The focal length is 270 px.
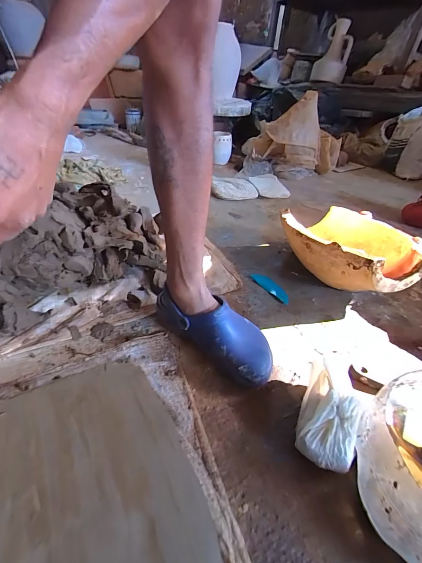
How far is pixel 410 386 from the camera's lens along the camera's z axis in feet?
1.358

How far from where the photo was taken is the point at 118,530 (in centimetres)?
28.9

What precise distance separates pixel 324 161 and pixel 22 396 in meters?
1.587

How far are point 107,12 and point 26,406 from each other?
43.9cm

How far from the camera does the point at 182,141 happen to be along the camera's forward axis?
37.3 centimetres

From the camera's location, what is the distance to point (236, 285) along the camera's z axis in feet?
2.233

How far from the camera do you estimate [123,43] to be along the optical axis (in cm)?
23.6

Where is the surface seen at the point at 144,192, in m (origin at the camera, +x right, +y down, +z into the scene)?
(-0.269, -0.359, 1.110)

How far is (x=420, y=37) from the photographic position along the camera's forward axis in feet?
5.905

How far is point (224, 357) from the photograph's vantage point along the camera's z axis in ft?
1.538

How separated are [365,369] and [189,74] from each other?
534 millimetres

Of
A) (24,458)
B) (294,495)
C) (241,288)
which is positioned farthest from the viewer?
(241,288)

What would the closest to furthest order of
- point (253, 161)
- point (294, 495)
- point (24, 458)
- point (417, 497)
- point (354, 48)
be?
point (417, 497), point (24, 458), point (294, 495), point (253, 161), point (354, 48)

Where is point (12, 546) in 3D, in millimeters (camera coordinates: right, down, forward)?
(-195, 261, 270)

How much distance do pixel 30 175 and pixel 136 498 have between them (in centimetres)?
34.9

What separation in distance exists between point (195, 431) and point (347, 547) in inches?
8.80

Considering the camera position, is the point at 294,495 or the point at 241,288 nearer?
the point at 294,495

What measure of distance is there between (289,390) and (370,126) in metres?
2.050

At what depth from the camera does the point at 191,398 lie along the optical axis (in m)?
0.450

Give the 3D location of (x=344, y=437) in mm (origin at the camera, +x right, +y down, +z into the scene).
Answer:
(182, 212, 373)

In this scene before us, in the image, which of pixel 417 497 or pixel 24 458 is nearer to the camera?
pixel 417 497

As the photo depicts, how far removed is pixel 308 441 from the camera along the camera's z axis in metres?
0.371

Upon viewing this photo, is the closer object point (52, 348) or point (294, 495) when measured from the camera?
point (294, 495)
